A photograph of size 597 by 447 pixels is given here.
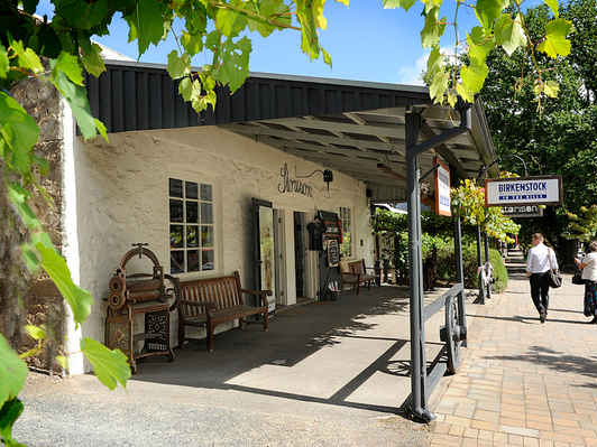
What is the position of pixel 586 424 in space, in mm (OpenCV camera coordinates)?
(2251, 1571, 3788)

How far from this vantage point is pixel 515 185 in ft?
24.1

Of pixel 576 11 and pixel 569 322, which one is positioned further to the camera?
pixel 576 11

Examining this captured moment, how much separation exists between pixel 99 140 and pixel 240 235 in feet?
10.3

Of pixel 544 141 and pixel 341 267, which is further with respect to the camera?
pixel 544 141

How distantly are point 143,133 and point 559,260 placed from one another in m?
25.4

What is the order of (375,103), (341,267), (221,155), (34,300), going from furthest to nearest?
(341,267)
(221,155)
(34,300)
(375,103)

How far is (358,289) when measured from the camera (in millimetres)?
12204

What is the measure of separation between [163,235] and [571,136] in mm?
19264

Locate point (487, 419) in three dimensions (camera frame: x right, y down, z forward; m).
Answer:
(1.51, 1.56, 3.86)

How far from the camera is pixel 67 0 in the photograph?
0.96 metres

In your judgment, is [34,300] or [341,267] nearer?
[34,300]

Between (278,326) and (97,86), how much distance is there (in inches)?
181

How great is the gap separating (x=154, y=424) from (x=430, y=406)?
7.46ft

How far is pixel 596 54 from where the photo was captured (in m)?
21.3

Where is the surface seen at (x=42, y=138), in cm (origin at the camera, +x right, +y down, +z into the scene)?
(-270, -90, 513)

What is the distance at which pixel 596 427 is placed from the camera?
372 cm

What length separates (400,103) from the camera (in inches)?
153

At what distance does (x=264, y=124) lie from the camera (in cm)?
717

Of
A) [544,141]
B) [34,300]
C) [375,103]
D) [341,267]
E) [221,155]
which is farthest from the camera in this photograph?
[544,141]

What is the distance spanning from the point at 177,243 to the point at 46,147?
2.23 metres

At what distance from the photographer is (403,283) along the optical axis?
48.0 ft

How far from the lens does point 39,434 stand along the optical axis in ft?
11.8
